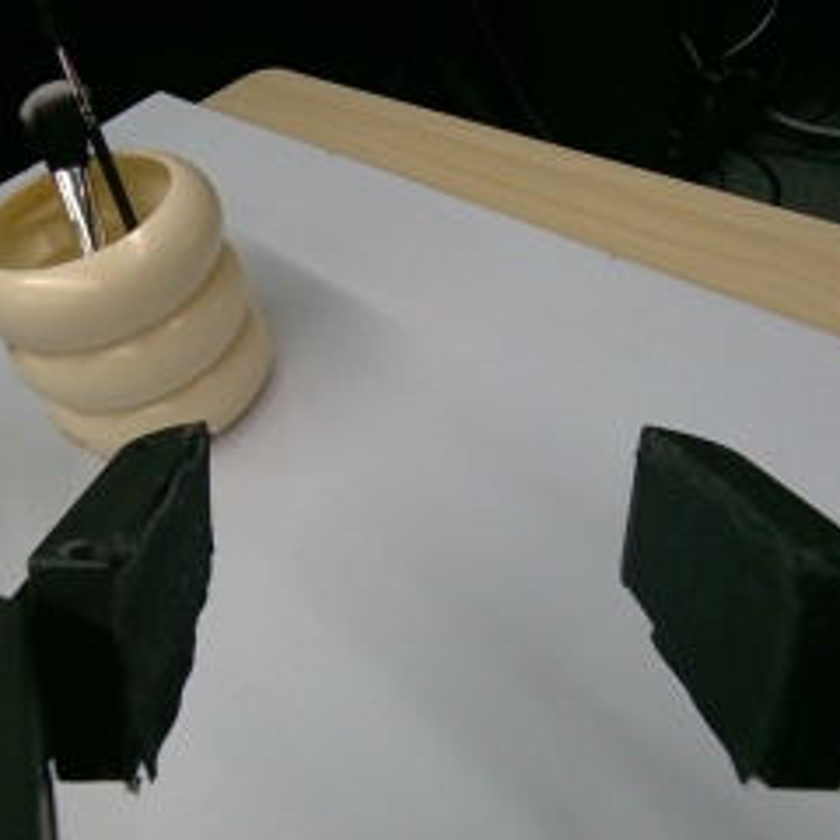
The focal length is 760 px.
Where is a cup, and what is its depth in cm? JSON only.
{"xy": [127, 323], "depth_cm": 27.1}
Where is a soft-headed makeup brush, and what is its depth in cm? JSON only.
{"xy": [50, 110], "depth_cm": 29.5}
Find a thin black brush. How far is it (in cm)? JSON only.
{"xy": [106, 159], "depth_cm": 30.7}
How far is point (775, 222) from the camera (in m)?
0.381
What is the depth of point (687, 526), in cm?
8.6
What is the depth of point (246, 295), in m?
0.320
